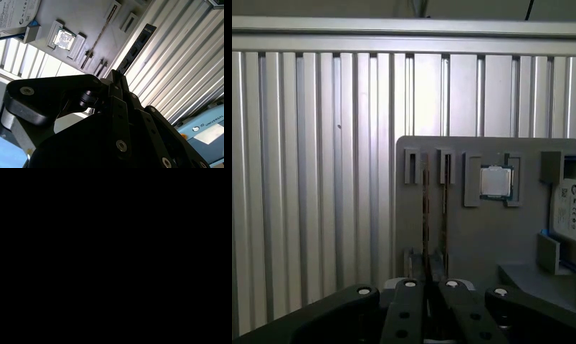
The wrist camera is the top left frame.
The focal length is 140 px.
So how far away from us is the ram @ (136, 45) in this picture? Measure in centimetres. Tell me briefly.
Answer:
From where the picture was taken, the ram @ (136, 45) is about 14.7 centimetres away.
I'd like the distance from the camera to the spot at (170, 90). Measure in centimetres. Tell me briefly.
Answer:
Seen from the camera, the spot at (170, 90) lies at a depth of 34.6 centimetres.
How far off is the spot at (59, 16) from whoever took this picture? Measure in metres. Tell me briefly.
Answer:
The distance between the lens and the spot at (59, 16) is 0.259 metres.
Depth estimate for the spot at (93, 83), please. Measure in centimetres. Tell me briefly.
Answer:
From the viewpoint of this photo, the spot at (93, 83) is 10.4 centimetres away.
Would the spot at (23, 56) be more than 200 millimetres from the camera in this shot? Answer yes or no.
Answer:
yes
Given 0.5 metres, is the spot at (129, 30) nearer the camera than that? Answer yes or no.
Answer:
yes
